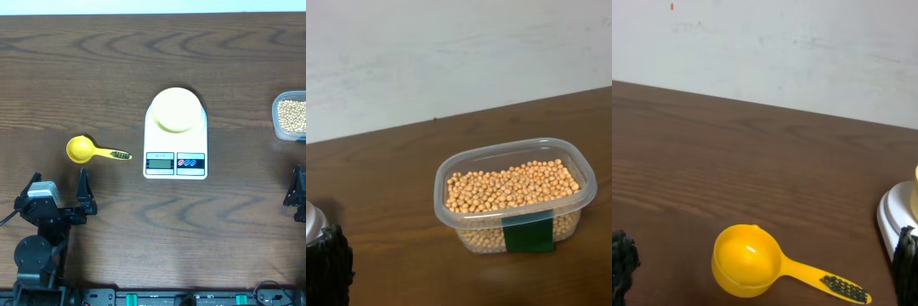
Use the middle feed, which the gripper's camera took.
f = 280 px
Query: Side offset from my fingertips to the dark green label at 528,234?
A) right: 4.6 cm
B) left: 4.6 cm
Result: A
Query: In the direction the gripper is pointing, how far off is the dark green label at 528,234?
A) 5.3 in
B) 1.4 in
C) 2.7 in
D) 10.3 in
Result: A
